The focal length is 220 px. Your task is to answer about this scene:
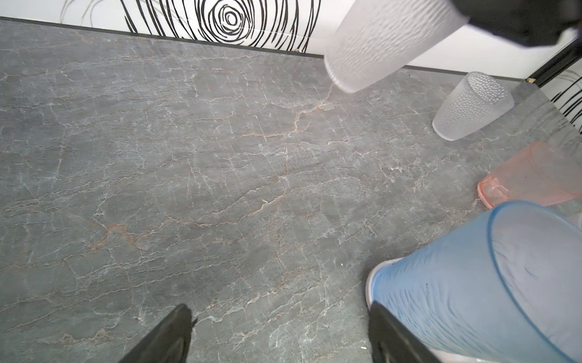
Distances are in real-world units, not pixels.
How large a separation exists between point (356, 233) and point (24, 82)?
428 millimetres

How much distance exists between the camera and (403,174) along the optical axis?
331 millimetres

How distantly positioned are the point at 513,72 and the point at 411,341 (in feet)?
2.593

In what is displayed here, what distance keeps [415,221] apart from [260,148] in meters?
0.219

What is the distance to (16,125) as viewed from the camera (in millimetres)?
229

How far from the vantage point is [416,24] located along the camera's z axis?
0.618 ft

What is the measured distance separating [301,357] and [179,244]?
149mm

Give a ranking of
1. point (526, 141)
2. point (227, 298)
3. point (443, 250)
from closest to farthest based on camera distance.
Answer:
1. point (443, 250)
2. point (227, 298)
3. point (526, 141)

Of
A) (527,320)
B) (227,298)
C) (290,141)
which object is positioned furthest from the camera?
(290,141)

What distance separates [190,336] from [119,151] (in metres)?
0.234

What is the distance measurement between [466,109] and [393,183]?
0.154 metres

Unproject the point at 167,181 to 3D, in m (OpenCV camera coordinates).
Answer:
(-0.137, 0.000, 0.241)

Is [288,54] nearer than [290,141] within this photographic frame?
No

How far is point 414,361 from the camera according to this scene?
64 mm

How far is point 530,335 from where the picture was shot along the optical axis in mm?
104

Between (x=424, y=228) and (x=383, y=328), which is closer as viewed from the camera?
(x=383, y=328)

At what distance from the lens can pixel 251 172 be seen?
0.273 m

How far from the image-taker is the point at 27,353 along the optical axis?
0.155 m

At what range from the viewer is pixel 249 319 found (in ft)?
0.657

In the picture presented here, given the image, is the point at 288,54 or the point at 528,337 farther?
the point at 288,54

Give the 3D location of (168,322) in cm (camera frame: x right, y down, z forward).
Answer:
(-4.3, 4.7, 7.7)

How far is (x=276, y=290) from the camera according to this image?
8.55 inches

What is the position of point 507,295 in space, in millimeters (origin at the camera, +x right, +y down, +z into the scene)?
(101, 50, 109)
